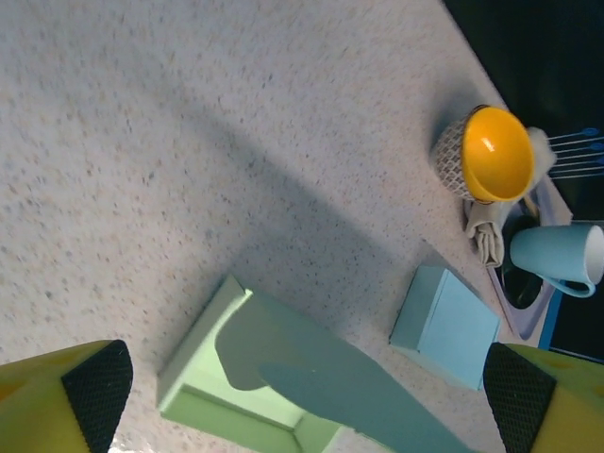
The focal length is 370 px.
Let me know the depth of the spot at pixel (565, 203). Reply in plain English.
Estimated at 28.7 inches.
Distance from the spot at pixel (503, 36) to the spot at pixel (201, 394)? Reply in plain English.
approx 22.1 inches
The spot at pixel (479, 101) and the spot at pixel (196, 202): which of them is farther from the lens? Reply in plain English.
The spot at pixel (479, 101) is further.
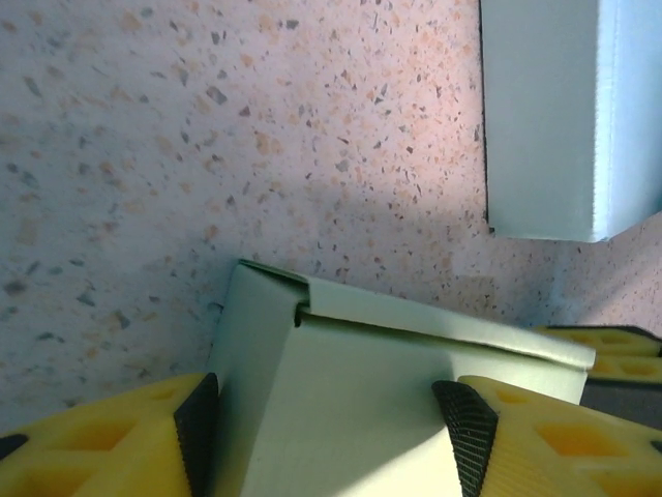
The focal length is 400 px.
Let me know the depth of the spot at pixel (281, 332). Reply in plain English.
Estimated at 2.8 inches.
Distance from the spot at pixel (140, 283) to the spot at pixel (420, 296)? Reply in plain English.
approx 3.7 inches
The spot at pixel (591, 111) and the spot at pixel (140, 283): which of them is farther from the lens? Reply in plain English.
The spot at pixel (591, 111) is further.
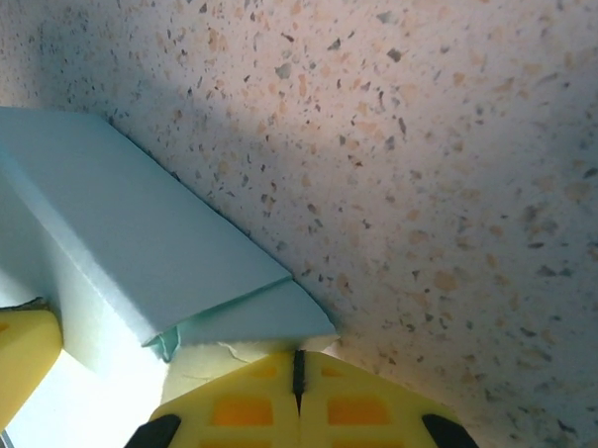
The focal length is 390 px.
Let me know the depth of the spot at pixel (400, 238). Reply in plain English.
Estimated at 3.2 inches.
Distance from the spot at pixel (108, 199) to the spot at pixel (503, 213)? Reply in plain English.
approx 3.6 inches
